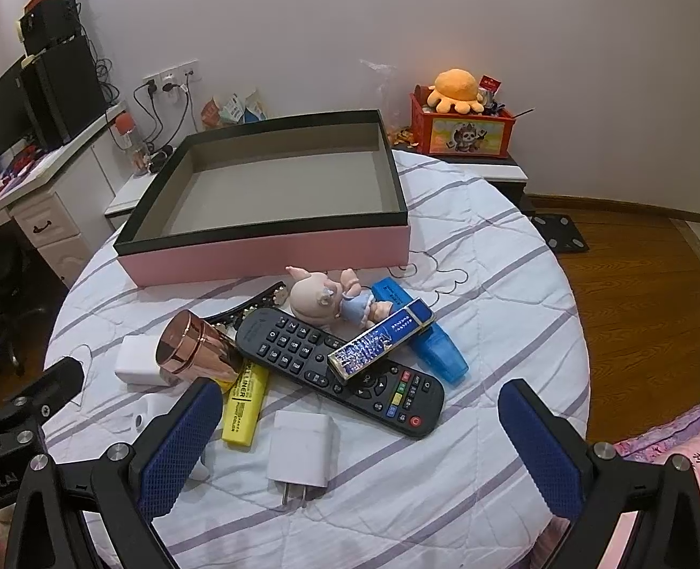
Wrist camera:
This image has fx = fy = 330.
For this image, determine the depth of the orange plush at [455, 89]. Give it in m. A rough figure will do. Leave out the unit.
0.88
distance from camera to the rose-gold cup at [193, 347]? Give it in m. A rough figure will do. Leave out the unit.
0.20
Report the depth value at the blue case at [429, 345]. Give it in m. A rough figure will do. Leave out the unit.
0.23
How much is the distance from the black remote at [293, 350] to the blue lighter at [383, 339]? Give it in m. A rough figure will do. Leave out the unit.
0.06
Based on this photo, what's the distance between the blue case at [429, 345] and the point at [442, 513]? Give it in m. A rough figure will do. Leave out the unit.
0.12
